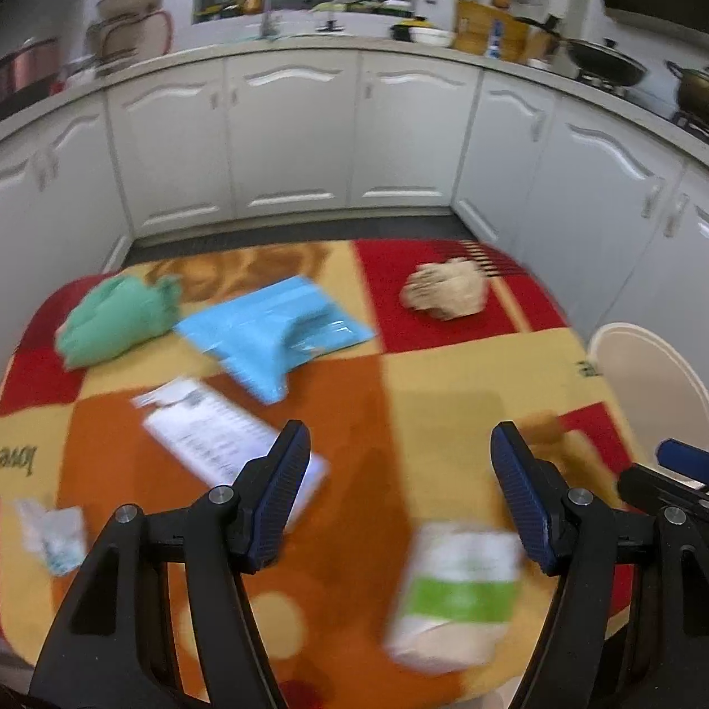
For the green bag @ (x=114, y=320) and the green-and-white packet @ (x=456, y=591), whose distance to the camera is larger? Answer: the green bag
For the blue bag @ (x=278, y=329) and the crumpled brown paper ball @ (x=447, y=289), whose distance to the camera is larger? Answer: the crumpled brown paper ball
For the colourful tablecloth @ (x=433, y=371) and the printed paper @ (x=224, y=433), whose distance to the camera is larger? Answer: the colourful tablecloth
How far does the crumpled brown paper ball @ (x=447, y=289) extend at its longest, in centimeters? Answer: 7.5 centimeters or so.
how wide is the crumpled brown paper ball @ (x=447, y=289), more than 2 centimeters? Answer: Yep
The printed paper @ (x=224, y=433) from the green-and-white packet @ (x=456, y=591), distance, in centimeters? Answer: Approximately 14.8 centimeters.
